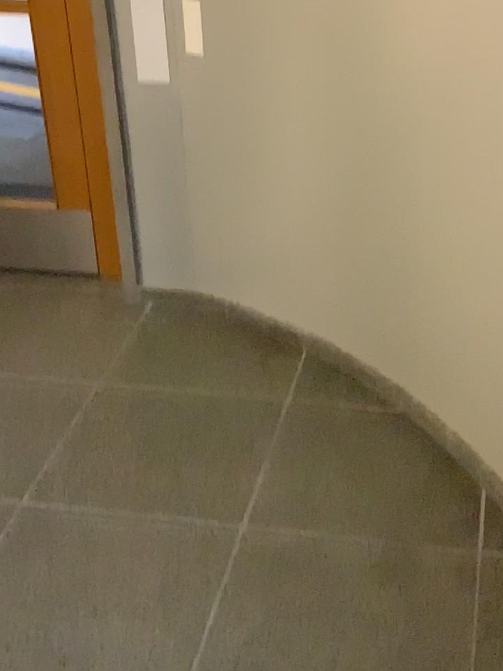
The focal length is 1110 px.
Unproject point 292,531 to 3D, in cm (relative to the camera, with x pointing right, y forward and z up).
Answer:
(13, 347, -60)

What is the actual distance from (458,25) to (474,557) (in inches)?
61.1

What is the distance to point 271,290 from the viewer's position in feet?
14.4

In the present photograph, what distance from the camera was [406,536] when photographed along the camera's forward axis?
342 centimetres

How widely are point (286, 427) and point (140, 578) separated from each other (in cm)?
82

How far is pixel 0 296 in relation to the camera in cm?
484

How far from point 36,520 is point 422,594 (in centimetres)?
122

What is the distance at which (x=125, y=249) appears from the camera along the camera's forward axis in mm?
4718

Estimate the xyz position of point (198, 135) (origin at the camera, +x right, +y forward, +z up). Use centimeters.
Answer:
(-21, 427, 78)

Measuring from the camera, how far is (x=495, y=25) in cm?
289

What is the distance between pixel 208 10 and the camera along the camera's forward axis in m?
3.98

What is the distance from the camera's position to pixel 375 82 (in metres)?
3.49

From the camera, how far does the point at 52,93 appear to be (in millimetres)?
4483

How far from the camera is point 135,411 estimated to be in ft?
13.3

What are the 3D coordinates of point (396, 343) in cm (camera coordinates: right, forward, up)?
(51, 389, -3)
